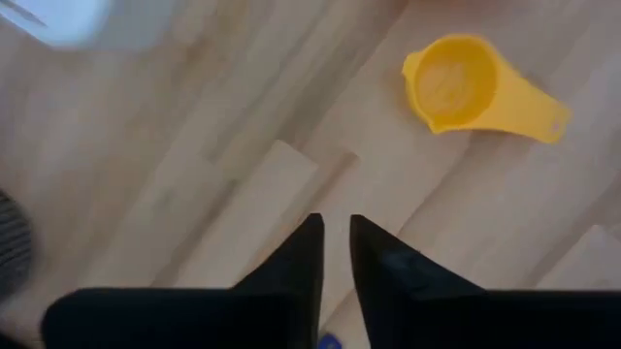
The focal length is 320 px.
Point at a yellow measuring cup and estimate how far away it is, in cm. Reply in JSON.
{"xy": [471, 93], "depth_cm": 23.9}
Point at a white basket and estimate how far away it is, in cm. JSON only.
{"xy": [70, 23], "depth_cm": 17.5}
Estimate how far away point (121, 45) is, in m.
0.24
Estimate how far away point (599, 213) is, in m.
0.28
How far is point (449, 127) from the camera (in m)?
0.23
